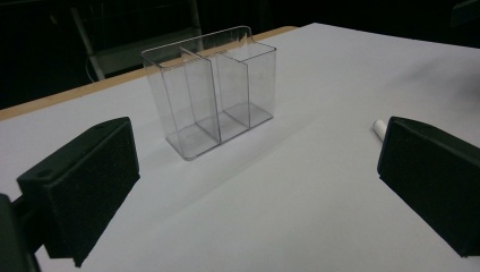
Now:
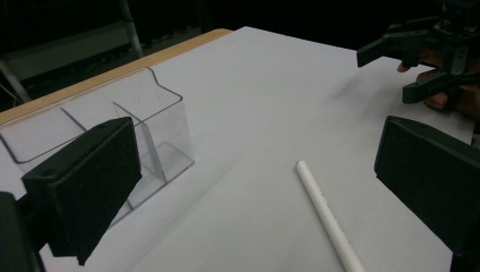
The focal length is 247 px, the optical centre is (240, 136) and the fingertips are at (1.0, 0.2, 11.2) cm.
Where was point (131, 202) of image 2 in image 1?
[221, 137]
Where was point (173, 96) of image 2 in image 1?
[267, 48]
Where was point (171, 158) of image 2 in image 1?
[253, 111]
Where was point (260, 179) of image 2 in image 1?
[337, 133]
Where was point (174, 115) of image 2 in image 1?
[268, 62]
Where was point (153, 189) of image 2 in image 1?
[238, 132]
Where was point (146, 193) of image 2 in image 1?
[232, 133]
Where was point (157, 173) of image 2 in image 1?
[242, 121]
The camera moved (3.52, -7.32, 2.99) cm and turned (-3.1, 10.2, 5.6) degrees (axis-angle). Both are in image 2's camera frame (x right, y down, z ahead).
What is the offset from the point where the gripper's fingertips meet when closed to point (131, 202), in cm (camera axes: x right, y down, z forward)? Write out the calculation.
In image 1: (221, 137)
Lens distortion: small
With the camera's turn undone = (221, 137) rotated by (3.1, -10.2, -5.6) degrees = (175, 128)
Disparity in y = 128 - 202 = -74 px
Pixels from centre = 128 - 136 = -8 px
Depth = (focal length * move down - pixels from centre * move ahead) / disparity = (247 * (-7.32) - (-8) * 2.99) / (-74) = (-1808.04 - (-23.92)) / (-74) = -1784.12 / (-74) = 24.1 cm
Right of the camera = (x - centre x) * depth / focal length = (131 - 240) * 24.1 / 247 = -10.6 cm
Down from the camera = (y - centre y) * depth / focal length = (202 - 136) * 24.1 / 247 = 6.4 cm
Offset = (right, down, depth) - fingertips = (-10.6, 6.4, 24.1) - (1.0, 0.2, 11.2) = (-11.6, 6.2, 12.9) cm
Is that point where the fingertips would close? no
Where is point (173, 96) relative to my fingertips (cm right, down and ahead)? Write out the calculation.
In image 1: (267, 48)
Lens distortion: small
With the camera's turn undone = (267, 48) rotated by (3.1, -10.2, -5.6) degrees = (213, 33)
Disparity in y = 33 - 96 = -63 px
Pixels from centre = 33 - 136 = -103 px
Depth = (focal length * move down - pixels from centre * move ahead) / disparity = (247 * (-7.32) - (-103) * 2.99) / (-63) = (-1808.04 - (-307.97)) / (-63) = -1500.07 / (-63) = 23.8 cm
Right of the camera = (x - centre x) * depth / focal length = (173 - 240) * 23.8 / 247 = -6.5 cm
Down from the camera = (y - centre y) * depth / focal length = (96 - 136) * 23.8 / 247 = -3.9 cm
Offset = (right, down, depth) - fingertips = (-6.5, -3.9, 23.8) - (1.0, 0.2, 11.2) = (-7.5, -4.1, 12.6) cm
Is that point where the fingertips would close? no
